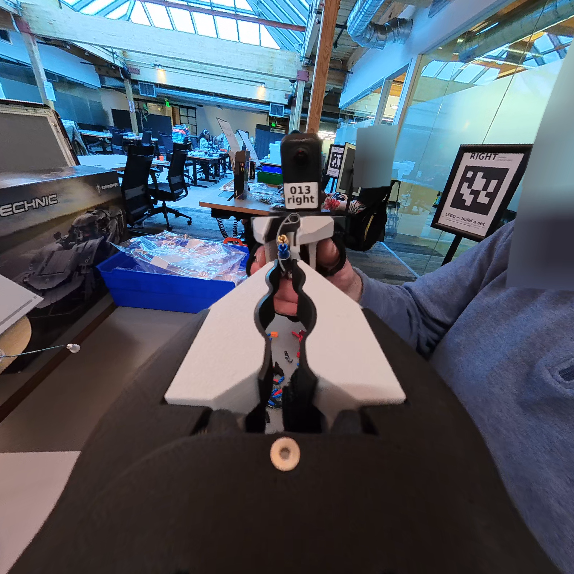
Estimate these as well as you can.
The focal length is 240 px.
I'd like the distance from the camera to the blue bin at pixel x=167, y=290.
Depth: 0.516 metres.
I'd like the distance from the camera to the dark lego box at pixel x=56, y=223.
Depth: 0.416 metres.
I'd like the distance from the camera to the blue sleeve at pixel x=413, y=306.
Depth: 0.394 metres.
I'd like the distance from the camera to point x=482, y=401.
Depth: 0.292 metres.
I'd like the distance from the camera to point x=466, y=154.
Depth: 0.890 metres.
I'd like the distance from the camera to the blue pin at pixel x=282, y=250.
Depth: 0.135 metres.
